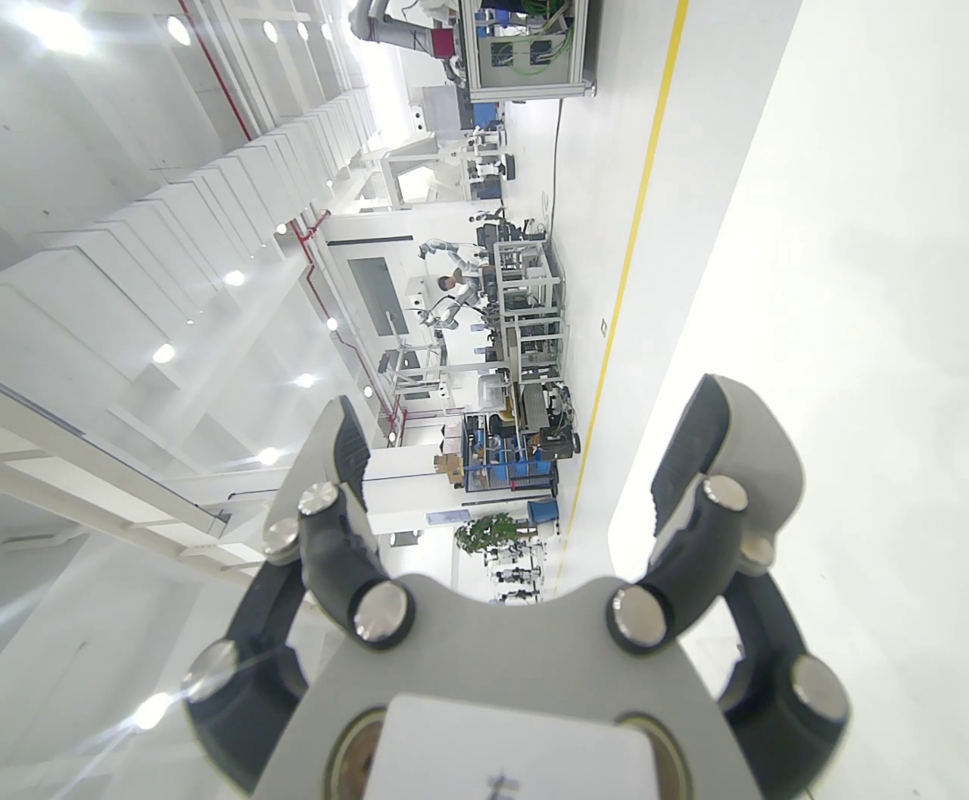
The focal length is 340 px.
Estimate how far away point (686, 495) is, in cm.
7.6
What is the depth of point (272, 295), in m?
4.71
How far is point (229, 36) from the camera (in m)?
4.22
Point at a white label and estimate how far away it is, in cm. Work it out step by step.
Position in the image: (439, 748)
Edges: (378, 747), (650, 747)
Apparent size = 650 - 378 = 272 px
Actual size ~ 3.6 cm
Distance from the camera = focal length * actual size / apparent size = 340 * 3.6 / 272 = 4.5 cm
